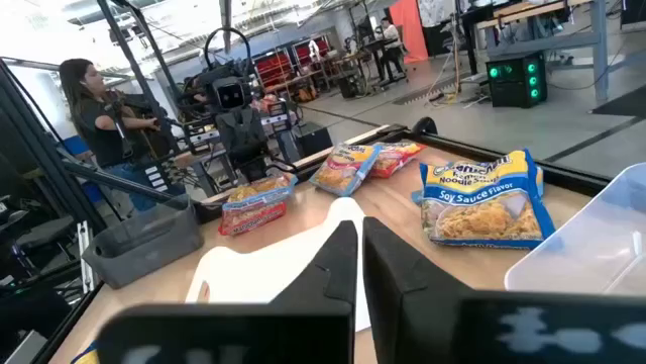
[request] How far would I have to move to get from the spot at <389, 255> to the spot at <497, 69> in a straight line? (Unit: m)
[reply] Straight line: 3.698 metres.
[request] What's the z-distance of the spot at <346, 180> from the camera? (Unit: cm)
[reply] Maybe 61.1 centimetres.
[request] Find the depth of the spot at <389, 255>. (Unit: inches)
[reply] Close to 3.1 inches.
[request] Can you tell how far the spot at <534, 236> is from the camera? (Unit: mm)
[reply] The depth is 328 millimetres.
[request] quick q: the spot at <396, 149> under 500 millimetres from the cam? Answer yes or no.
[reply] No
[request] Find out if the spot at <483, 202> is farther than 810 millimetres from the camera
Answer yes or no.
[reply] No
